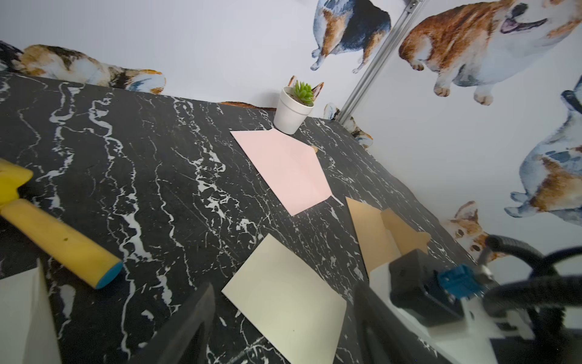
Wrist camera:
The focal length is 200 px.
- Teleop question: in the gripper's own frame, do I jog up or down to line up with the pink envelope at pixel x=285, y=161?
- down
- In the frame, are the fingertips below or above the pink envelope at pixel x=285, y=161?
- below
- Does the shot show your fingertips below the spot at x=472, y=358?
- no
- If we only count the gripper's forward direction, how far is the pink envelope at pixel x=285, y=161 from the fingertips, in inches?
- 13.2 inches
